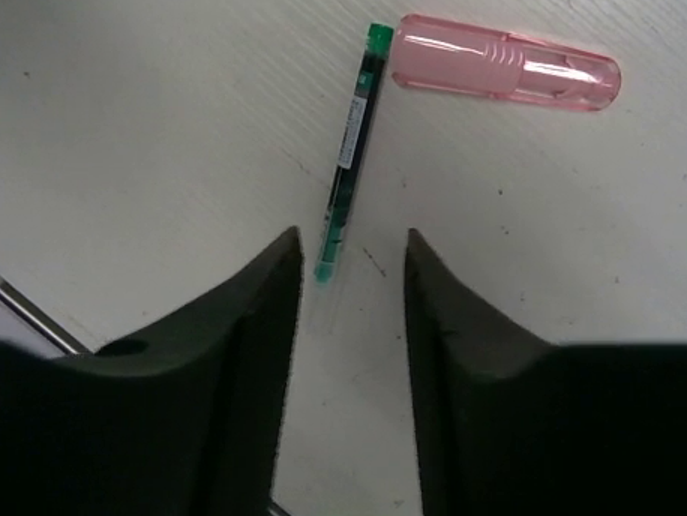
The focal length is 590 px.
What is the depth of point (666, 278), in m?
0.240
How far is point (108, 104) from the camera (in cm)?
26.1
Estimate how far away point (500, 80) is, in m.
0.219
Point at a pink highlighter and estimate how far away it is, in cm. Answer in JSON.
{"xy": [441, 54], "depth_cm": 22.0}
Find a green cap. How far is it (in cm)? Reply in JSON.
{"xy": [381, 35], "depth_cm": 22.7}
